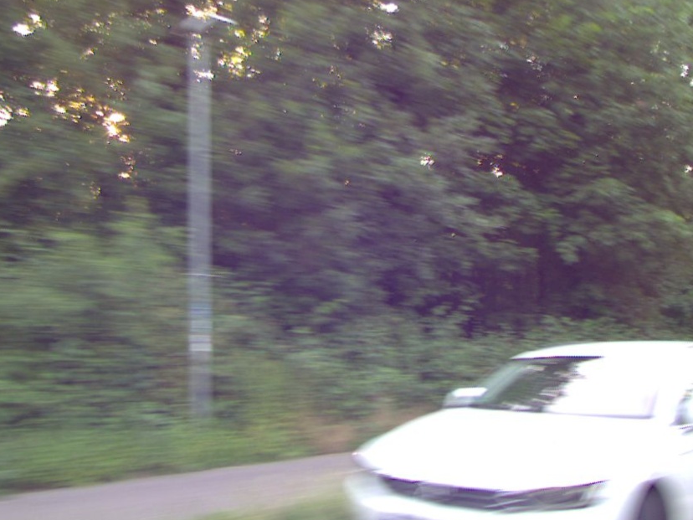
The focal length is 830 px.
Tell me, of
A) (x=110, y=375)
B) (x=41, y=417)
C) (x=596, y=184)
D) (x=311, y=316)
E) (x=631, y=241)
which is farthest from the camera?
(x=631, y=241)

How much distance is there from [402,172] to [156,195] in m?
5.96

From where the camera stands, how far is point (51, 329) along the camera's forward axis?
947 cm

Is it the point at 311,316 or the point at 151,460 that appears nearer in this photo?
the point at 151,460

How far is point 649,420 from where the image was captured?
16.6 ft

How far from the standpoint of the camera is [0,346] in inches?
376

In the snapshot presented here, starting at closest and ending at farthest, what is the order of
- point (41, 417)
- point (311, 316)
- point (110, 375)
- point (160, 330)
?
point (41, 417), point (110, 375), point (160, 330), point (311, 316)

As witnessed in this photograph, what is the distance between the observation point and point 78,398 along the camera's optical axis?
373 inches

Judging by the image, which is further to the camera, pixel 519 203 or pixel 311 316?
pixel 519 203

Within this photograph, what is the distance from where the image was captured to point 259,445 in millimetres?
10356

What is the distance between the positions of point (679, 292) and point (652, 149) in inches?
165

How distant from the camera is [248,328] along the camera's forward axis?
12.2 m

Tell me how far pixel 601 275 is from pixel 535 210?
12.1 feet

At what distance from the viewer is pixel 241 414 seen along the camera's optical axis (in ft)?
35.9

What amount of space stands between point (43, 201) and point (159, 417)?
6.79 m

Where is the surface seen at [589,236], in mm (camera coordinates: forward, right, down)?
(19292, 5419, -481)

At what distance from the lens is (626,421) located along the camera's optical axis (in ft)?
16.5

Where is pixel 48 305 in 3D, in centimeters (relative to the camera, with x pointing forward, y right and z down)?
(932, -344, 50)

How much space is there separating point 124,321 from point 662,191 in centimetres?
1469

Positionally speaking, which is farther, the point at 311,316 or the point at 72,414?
the point at 311,316

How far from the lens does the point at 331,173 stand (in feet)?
41.2

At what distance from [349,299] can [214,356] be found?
333 cm

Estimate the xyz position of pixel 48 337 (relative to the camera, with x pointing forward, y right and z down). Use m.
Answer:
(9.70, -3.58, 0.90)
